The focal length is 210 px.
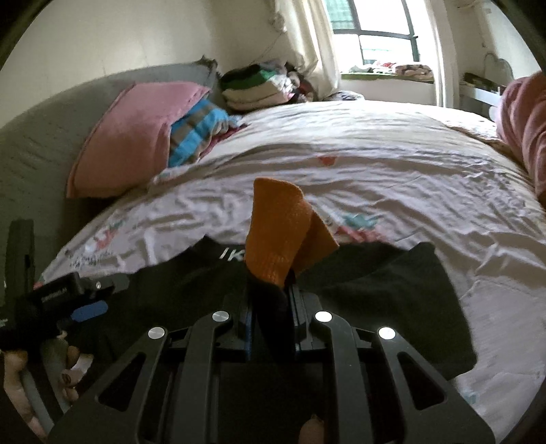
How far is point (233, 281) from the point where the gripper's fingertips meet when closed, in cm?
13.8

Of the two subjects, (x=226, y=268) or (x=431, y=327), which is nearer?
(x=431, y=327)

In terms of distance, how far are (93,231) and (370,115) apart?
48.18 inches

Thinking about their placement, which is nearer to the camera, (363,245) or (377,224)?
(363,245)

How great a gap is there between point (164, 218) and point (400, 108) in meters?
1.351

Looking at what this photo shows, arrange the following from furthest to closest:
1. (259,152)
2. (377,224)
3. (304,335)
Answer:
1. (259,152)
2. (377,224)
3. (304,335)

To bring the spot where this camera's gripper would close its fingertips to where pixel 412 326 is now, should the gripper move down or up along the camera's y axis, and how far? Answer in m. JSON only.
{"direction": "down", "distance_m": 0.054}

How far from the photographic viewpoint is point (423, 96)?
173.0 cm

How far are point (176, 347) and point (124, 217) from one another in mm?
579

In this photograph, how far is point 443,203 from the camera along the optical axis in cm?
27.6

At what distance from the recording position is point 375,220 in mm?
296

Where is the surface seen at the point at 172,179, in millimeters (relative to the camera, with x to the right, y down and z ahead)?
(-278, -127, 538)

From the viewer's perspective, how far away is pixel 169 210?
1.488 feet

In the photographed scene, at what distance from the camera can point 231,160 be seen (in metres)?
0.545

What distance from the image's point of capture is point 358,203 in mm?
334

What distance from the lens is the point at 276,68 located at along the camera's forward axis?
4.952 feet

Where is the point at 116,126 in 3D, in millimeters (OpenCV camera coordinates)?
(-546, -344, 526)

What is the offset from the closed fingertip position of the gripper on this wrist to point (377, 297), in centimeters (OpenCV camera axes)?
(9.8, 3.2, 4.0)

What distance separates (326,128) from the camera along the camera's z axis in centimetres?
74.2

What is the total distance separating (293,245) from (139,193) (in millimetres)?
656

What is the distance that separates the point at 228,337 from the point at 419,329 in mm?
167

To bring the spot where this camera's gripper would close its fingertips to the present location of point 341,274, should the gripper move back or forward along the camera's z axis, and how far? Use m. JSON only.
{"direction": "forward", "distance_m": 0.098}

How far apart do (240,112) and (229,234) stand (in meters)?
1.556

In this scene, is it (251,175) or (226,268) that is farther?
(251,175)

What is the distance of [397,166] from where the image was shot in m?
0.387

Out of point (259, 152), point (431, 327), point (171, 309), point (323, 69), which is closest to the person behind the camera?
point (431, 327)

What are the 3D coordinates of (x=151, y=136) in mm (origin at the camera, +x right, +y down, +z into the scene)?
(-371, -270, 528)
